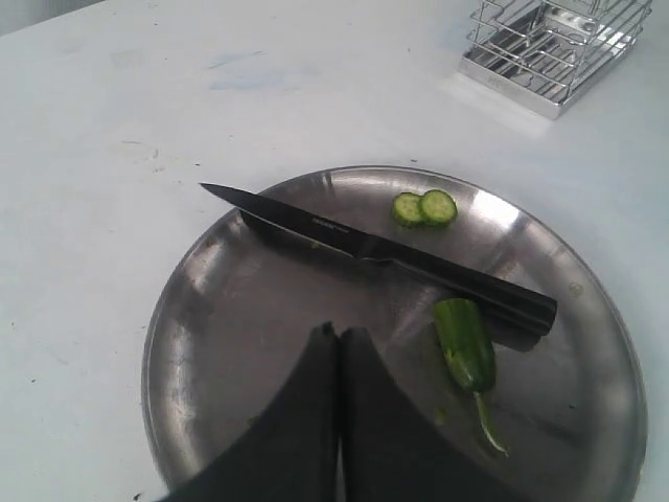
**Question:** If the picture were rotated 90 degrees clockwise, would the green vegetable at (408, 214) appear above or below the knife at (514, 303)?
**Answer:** above

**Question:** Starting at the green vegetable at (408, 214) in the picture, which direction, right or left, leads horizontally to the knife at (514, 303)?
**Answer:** right

